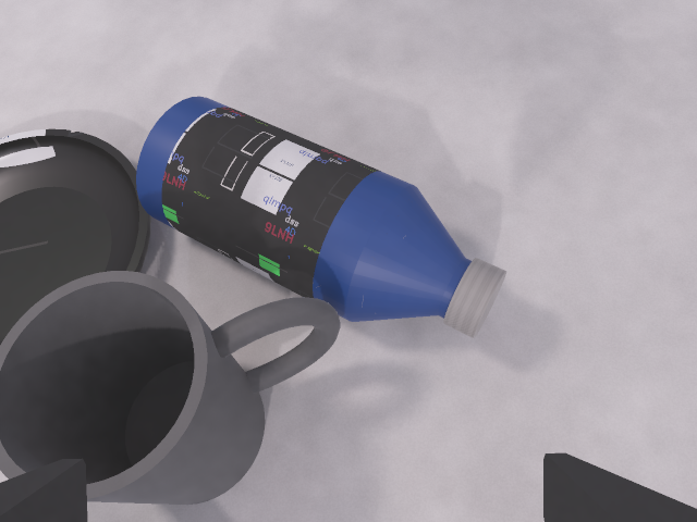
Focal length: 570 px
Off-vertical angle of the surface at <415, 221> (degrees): 54°
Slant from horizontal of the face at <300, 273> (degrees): 65°
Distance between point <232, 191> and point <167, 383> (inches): 3.6 inches
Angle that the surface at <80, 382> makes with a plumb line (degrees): 2°
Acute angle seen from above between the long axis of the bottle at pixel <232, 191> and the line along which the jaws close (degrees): 31°
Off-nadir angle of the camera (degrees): 27°
